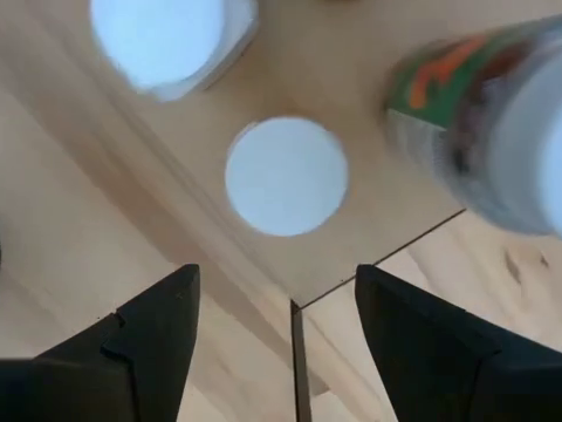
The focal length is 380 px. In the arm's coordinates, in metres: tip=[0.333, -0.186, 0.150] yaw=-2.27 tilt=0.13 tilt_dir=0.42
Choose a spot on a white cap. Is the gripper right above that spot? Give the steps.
White cap: pixel (287, 165)
Going straight down, the gripper lands at: (286, 228)
Gap right in the image ≈ 0.000 m
Gap up in the image ≈ 0.025 m
Image right, in the arm's axes = (cos(yaw), sin(yaw)) = (cos(-2.27), sin(-2.27)) = (-0.644, -0.765)
Image up, in the arm's axes = (-sin(yaw), cos(yaw)) = (0.765, -0.644)
Move = gap right × image right + gap up × image up = 0.000 × (-0.644, -0.765) + 0.025 × (0.765, -0.644) = (0.019, -0.016) m
New position = tip + move = (0.333, -0.186) + (0.019, -0.016) = (0.352, -0.202) m
Distance to move = √(0.019² + (-0.016)²) = 0.025 m
Lined up (within 0.02 m)? 0.025 ≥ 0.02, so no
